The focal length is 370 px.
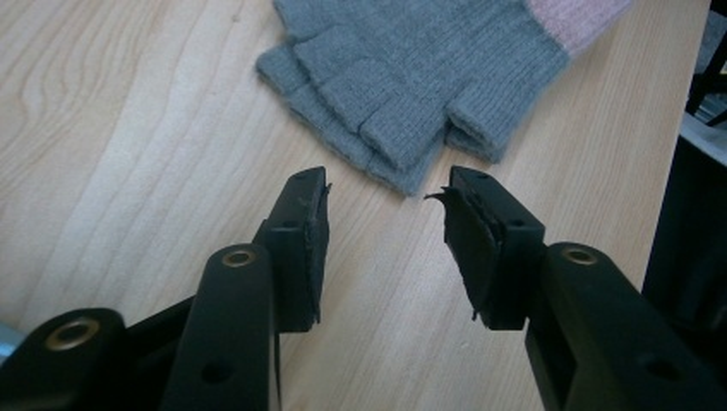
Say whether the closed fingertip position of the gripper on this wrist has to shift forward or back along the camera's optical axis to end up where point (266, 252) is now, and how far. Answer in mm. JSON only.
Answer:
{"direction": "back", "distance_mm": 31}

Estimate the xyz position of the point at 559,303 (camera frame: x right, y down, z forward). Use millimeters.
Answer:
(35, 18, 66)

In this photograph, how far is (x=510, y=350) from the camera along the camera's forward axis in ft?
0.53

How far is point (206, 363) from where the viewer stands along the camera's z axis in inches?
2.03

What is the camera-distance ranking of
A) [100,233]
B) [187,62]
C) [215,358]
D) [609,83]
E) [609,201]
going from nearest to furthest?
[215,358]
[100,233]
[187,62]
[609,201]
[609,83]

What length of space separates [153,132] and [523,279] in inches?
5.99

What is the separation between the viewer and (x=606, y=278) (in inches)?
2.68

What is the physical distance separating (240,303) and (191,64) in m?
0.14

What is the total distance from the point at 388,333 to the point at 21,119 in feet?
0.56

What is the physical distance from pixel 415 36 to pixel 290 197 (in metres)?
0.12

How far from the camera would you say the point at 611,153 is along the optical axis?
0.646 ft

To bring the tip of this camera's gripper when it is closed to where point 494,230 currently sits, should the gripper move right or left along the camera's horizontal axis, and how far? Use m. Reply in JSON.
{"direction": "right", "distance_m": 0.024}

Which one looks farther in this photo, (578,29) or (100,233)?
(578,29)

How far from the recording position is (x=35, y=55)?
0.16 metres

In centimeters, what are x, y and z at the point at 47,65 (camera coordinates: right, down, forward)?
(-13.3, -5.9, 15.5)

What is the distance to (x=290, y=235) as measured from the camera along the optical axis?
0.259ft

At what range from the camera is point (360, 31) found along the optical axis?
0.583 feet

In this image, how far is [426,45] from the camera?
176 millimetres

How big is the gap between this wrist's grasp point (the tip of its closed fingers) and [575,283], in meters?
0.06

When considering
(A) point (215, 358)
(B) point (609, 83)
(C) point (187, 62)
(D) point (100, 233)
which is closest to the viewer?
(A) point (215, 358)

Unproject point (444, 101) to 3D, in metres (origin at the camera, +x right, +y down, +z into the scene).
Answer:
(0.037, -0.047, 0.170)

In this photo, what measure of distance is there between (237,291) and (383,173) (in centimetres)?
10.5

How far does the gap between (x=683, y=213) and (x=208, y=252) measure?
245 millimetres

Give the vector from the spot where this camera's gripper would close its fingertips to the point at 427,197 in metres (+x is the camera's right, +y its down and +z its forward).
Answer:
(0.024, 0.001, 0.060)

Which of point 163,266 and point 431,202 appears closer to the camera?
point 163,266

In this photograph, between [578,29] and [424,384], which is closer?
[424,384]

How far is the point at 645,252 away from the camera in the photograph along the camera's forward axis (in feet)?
0.61
